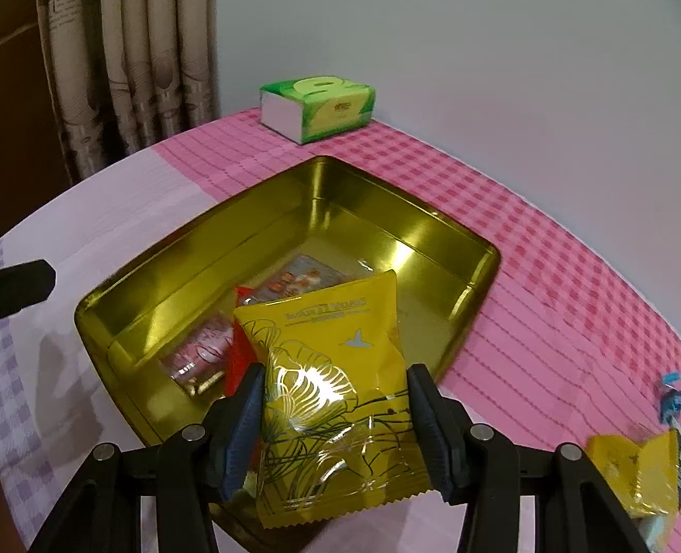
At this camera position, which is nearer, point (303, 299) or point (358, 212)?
point (303, 299)

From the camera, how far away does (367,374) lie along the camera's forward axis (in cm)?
10.5

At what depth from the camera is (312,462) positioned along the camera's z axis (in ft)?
0.295

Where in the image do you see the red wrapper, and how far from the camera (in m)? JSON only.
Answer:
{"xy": [239, 357], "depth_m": 0.137}

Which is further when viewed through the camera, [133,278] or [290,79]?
[290,79]

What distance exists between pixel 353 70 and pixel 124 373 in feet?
1.673

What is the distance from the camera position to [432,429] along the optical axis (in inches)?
3.26

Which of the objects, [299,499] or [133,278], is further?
[133,278]

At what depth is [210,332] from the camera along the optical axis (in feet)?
0.539

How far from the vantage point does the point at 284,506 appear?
84mm

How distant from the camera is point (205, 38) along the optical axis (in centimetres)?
59.1

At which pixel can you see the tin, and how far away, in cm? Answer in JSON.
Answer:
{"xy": [287, 227], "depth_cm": 26.6}

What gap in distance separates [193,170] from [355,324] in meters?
0.300

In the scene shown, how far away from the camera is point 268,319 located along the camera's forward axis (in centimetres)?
12.4

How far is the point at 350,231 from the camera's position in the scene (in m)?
0.273

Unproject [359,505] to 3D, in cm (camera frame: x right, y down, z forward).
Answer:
(0.7, 7.6, 8.7)

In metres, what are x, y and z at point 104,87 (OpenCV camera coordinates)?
(-0.569, -0.467, 0.513)

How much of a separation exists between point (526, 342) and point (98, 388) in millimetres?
316

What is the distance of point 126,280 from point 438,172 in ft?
1.168
